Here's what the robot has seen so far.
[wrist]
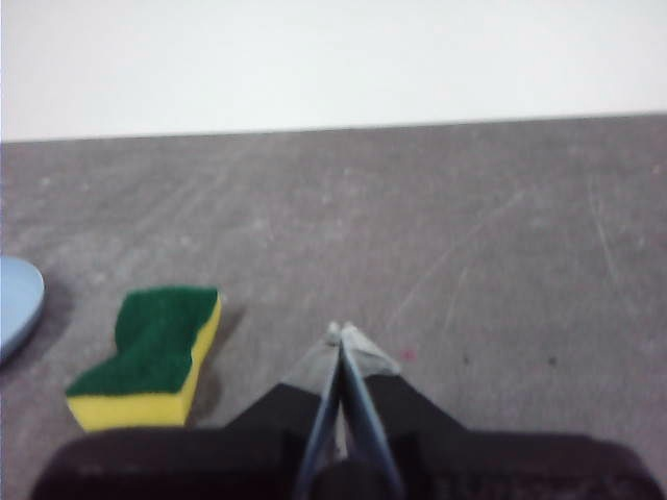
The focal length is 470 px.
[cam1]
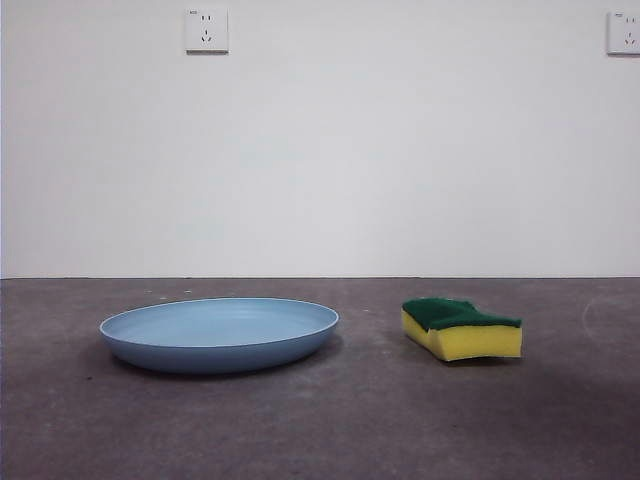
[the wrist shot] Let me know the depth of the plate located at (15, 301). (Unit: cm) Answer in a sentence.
I'd estimate 38.7 centimeters.
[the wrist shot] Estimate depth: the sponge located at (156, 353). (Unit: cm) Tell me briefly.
Approximately 27.9 centimeters.
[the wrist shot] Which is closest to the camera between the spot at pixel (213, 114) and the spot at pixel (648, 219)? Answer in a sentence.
That would be the spot at pixel (648, 219).
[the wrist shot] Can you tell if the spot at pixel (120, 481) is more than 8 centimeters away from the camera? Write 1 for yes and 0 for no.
0
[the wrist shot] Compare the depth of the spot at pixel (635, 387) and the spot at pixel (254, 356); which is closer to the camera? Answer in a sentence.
It's the spot at pixel (635, 387).
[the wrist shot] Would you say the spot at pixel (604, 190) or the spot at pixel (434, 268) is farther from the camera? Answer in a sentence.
The spot at pixel (604, 190) is the farther one.
